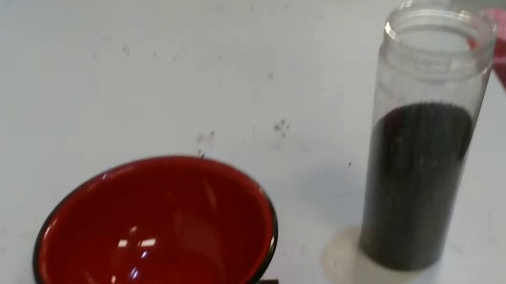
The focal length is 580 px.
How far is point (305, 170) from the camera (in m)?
0.513
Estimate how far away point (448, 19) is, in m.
0.339
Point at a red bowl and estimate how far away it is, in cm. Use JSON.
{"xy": [158, 243], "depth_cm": 43.5}
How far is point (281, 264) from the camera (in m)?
0.435
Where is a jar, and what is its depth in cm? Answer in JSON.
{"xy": [428, 163], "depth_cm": 35.4}
